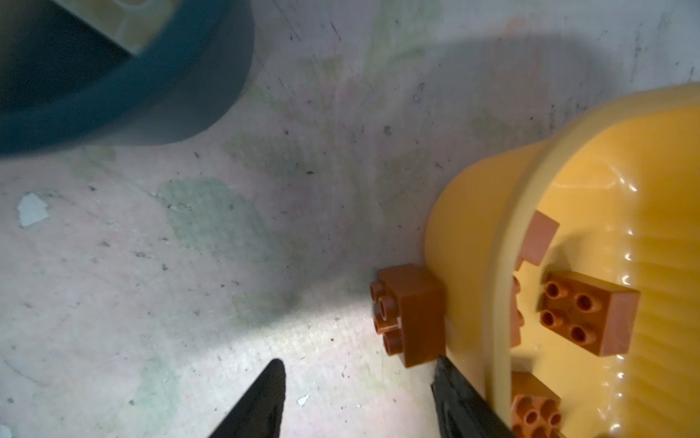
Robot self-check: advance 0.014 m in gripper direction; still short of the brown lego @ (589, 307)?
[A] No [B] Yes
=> [B] Yes
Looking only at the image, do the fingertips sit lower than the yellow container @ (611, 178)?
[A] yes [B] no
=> [A] yes
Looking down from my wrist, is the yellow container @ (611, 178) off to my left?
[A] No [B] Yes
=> [A] No
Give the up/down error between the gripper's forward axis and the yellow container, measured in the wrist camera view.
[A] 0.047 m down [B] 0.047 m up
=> [B] 0.047 m up
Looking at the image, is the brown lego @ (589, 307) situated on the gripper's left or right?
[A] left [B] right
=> [B] right
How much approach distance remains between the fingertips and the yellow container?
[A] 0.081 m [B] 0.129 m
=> [A] 0.081 m
